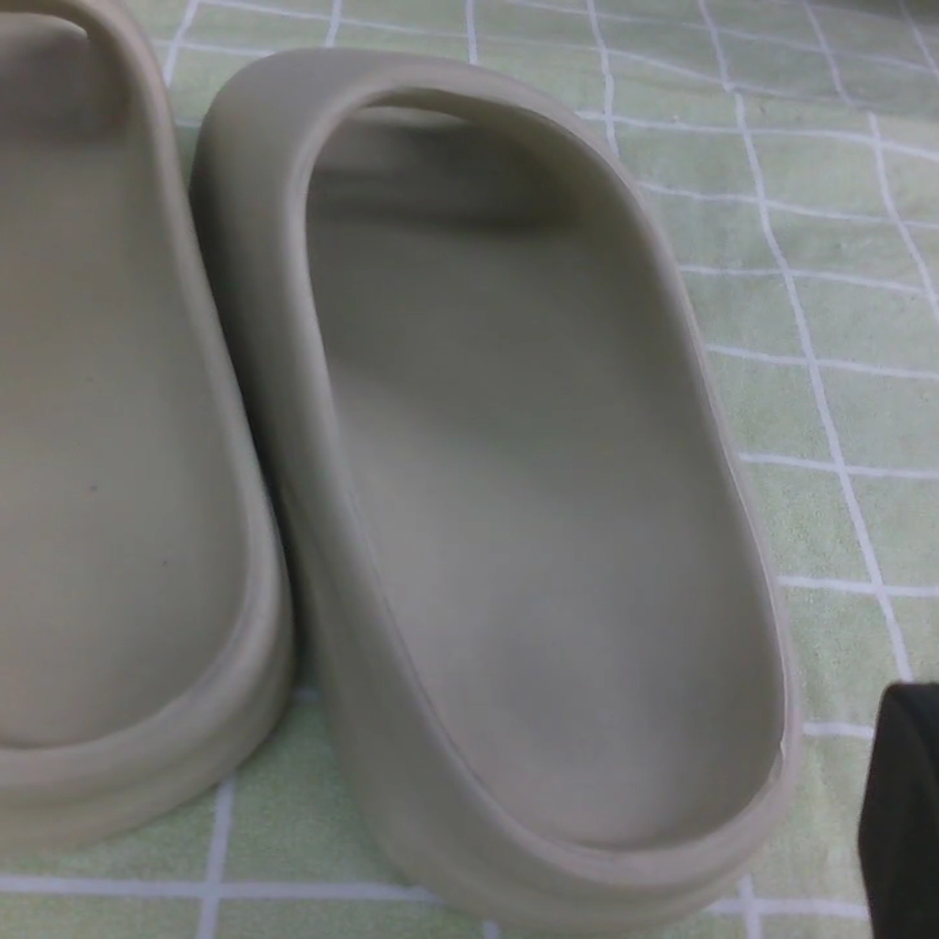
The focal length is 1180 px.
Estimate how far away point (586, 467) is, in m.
0.265
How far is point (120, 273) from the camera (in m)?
0.268
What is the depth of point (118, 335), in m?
0.259
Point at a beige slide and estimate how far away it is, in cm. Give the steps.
Position in the image: (491, 496)
Edges: (288, 537), (717, 424)
Size in pixels = √((717 - 288)² + (537 - 424)²) = 444 px
Physical size ≈ 9.3 cm
Distance = focal length · physical size / size in pixels = 1180 · 9.3 / 444 = 24.7 cm
